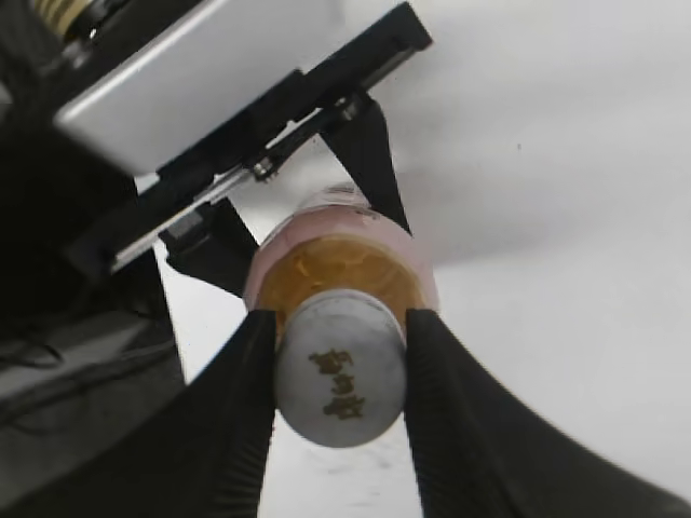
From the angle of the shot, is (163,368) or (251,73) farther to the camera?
(163,368)

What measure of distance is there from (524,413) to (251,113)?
0.128m

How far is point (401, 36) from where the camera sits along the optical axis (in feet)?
0.646

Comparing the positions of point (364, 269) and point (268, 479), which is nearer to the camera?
point (364, 269)

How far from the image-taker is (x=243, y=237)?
21.6 centimetres

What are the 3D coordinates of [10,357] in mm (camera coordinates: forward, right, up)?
(628, -397, -140)

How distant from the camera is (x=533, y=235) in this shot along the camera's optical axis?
1.081ft

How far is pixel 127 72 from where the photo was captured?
0.359 feet

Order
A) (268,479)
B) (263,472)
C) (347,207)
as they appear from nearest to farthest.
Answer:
(263,472), (347,207), (268,479)

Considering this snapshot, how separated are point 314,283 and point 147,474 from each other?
0.082m

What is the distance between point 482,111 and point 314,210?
0.611 ft

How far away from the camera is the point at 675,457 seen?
35.0cm

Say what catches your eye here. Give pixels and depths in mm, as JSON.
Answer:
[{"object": "white cap", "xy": [340, 370], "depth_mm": 109}, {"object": "bottle", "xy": [336, 264], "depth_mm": 147}]

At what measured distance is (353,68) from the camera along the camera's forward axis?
0.190m

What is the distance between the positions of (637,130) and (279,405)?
298 millimetres

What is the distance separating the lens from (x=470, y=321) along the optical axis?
1.105ft

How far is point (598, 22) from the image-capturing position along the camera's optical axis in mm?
312

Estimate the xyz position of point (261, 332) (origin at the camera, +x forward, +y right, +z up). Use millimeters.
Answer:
(104, -17, -18)
